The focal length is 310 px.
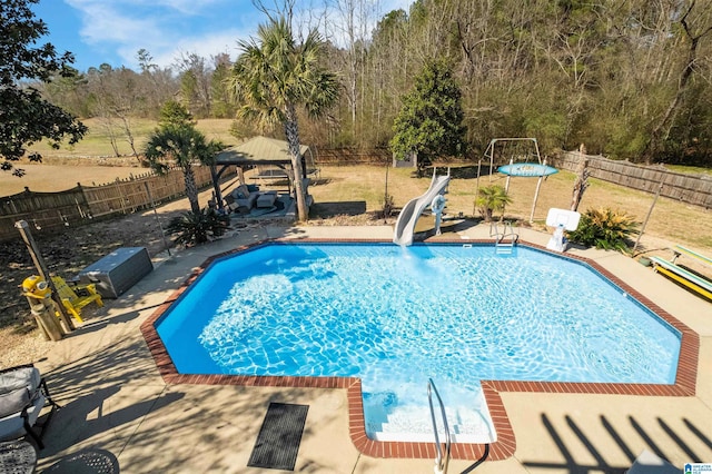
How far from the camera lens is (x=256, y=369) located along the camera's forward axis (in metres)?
7.24

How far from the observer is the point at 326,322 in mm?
8781

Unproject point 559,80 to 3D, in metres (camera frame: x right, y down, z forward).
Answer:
(18.12, -13.95, 27.66)

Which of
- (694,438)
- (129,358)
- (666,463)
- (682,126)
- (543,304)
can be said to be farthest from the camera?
(682,126)

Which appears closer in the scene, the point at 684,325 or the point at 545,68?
the point at 684,325

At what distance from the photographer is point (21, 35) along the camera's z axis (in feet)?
29.5

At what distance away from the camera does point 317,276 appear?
1101cm

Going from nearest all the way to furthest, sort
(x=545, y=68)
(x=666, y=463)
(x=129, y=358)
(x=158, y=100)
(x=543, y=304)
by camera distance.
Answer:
1. (x=666, y=463)
2. (x=129, y=358)
3. (x=543, y=304)
4. (x=545, y=68)
5. (x=158, y=100)

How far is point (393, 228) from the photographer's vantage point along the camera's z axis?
13812 millimetres

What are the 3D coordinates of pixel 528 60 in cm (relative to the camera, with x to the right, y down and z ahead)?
(1804, -1839, 3231)

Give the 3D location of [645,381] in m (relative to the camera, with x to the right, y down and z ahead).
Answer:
(6.27, 3.12, 6.71)

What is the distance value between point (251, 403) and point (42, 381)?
3.53m

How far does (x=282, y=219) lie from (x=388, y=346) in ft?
30.1

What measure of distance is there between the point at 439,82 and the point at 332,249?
635 inches

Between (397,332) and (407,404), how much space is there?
7.20ft

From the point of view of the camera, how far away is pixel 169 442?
16.0 feet

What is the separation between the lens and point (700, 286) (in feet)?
27.9

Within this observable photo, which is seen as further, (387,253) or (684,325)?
(387,253)

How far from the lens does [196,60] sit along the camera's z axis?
208 feet

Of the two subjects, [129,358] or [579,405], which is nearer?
[579,405]

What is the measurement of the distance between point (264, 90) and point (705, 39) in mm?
28951

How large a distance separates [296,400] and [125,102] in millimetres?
45598

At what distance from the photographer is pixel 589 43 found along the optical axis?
97.5 feet
